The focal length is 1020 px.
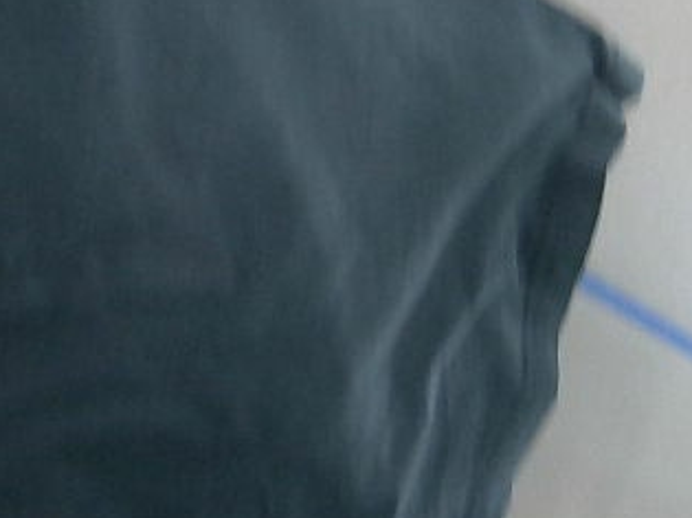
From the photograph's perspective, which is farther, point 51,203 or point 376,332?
point 376,332

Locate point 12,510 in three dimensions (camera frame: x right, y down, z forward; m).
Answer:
(-0.112, 0.084, 0.337)

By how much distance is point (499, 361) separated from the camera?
0.49 metres

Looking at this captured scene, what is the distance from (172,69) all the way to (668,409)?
35.5 cm

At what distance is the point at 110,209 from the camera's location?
1.168 ft

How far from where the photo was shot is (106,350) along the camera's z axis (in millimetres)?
359

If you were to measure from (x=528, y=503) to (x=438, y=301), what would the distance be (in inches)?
4.93

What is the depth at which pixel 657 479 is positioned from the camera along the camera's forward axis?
0.58 m

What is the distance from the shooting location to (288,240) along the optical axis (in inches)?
16.03

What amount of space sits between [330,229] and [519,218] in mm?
112

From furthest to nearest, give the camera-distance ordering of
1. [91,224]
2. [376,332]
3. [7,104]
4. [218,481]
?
[376,332] > [218,481] > [91,224] > [7,104]

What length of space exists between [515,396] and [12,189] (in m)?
0.27

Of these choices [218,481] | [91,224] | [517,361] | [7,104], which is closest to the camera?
[7,104]

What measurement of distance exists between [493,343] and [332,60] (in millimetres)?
157

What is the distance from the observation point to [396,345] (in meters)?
0.45

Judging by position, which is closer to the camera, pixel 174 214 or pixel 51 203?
pixel 51 203

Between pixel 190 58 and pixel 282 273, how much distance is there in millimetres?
93

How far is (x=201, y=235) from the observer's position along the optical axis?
0.38 meters

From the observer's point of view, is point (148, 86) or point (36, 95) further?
point (148, 86)

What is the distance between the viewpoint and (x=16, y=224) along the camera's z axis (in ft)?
1.09

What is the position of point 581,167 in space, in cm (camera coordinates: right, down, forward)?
(11.4, -4.5, 51.1)

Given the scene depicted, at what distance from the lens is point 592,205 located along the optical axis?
0.52m

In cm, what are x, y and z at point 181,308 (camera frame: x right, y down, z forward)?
(-6.1, 1.8, 37.8)
